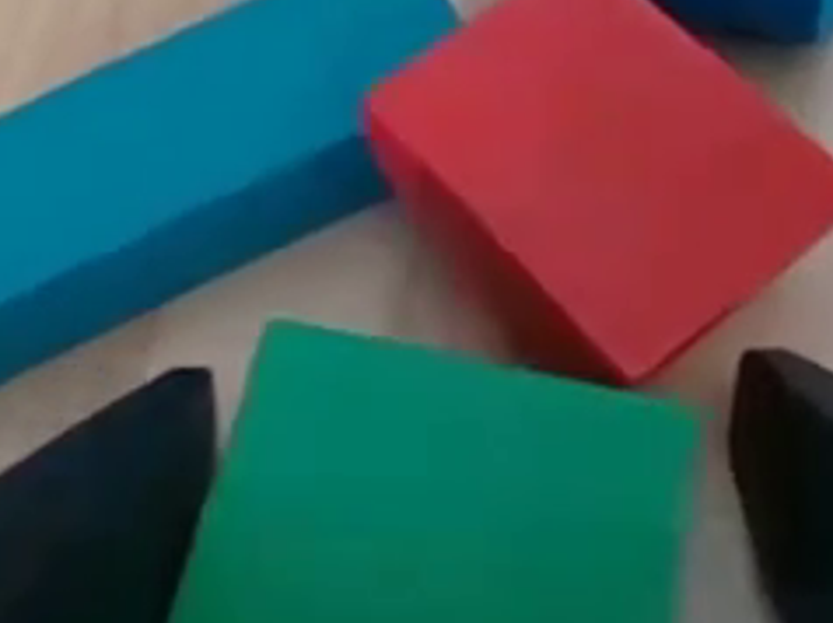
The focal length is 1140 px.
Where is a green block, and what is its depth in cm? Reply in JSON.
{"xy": [442, 544], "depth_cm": 7.8}
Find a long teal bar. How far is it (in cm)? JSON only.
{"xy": [141, 166], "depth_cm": 10.8}
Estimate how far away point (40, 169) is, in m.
0.11
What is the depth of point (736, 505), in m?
0.10
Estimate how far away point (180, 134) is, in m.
0.11
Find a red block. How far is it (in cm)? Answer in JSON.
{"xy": [614, 155], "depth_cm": 9.3}
